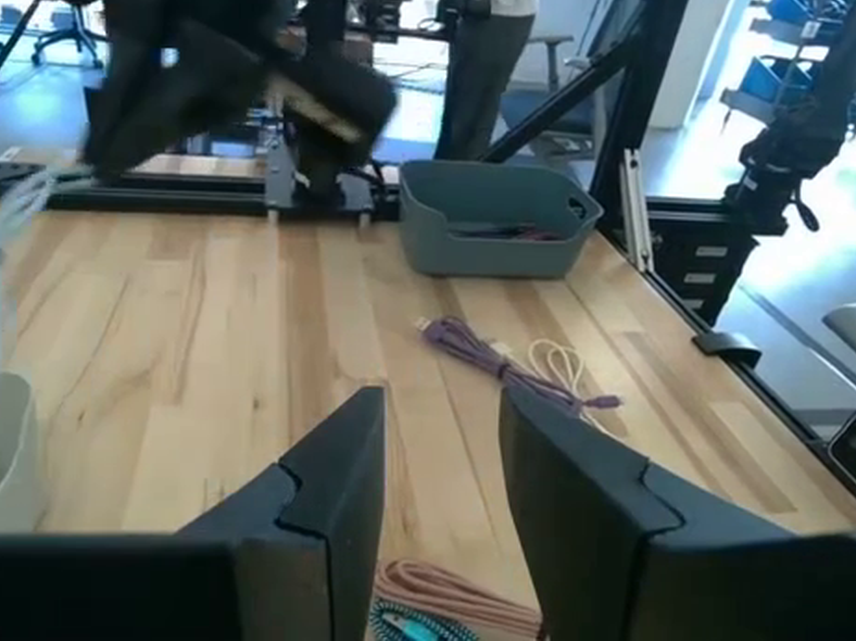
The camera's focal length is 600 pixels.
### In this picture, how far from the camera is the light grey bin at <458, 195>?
70.9 cm

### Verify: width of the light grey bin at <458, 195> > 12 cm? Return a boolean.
true

